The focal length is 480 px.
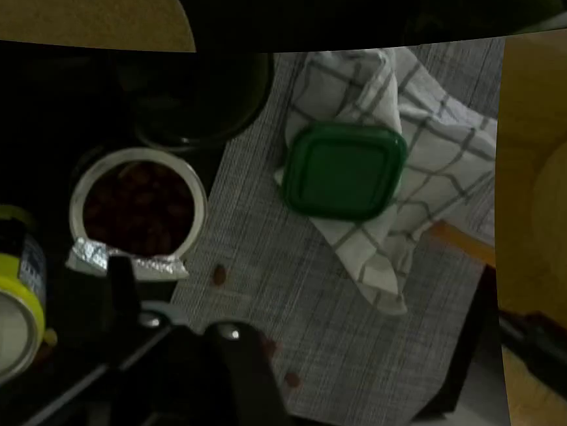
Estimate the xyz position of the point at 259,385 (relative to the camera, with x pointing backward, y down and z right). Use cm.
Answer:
(-8.4, 3.0, -0.4)

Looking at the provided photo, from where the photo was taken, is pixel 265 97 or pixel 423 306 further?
pixel 423 306

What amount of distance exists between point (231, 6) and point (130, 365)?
0.27 meters

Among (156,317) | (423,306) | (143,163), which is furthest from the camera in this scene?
(423,306)

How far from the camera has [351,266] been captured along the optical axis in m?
0.38

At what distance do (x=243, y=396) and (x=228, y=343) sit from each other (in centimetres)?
1.6

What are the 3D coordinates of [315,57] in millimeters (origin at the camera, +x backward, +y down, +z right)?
(-335, -108, 21)

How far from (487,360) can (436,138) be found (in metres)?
0.21

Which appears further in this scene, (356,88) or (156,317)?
(356,88)

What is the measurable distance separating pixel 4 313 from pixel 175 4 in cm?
21.8

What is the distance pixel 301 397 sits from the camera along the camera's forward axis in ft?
0.26

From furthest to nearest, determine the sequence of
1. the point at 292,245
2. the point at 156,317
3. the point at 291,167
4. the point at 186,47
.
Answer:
1. the point at 292,245
2. the point at 291,167
3. the point at 186,47
4. the point at 156,317

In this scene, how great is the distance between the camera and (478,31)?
0.35m

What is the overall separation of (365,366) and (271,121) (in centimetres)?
22.4

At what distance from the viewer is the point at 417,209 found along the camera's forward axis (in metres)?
0.38

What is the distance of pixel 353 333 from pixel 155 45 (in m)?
0.27

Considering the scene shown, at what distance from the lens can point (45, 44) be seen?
0.30m

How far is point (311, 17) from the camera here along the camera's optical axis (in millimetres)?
330

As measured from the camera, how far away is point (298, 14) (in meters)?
0.33

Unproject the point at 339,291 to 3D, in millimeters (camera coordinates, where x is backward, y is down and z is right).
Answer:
(-392, 63, 44)

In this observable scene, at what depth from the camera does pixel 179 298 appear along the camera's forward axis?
12.3cm

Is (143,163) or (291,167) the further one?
(291,167)

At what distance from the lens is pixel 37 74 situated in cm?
30.6
